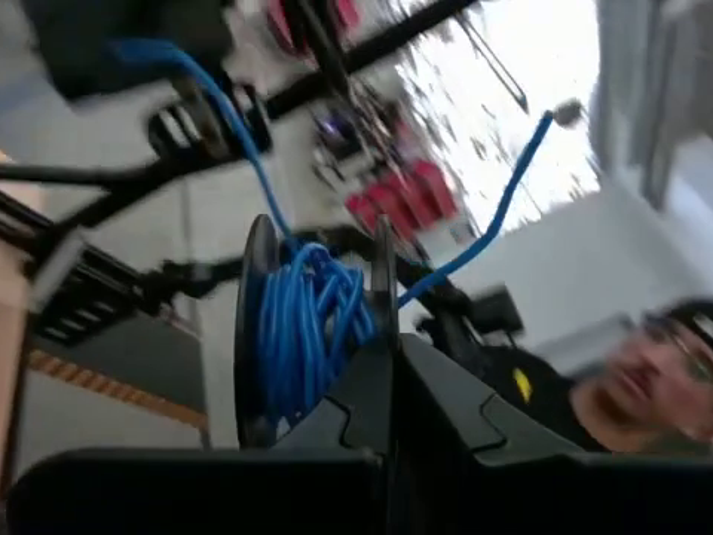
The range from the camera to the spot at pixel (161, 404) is 78 in.
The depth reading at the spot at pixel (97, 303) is 35 in.
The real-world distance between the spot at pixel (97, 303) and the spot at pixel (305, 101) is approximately 23 in.
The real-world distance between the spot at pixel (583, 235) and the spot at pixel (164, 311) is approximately 125 in.
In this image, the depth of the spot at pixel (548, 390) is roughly 29 in.
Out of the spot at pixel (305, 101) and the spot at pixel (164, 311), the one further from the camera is the spot at pixel (164, 311).
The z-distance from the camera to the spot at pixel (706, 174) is 127 in.
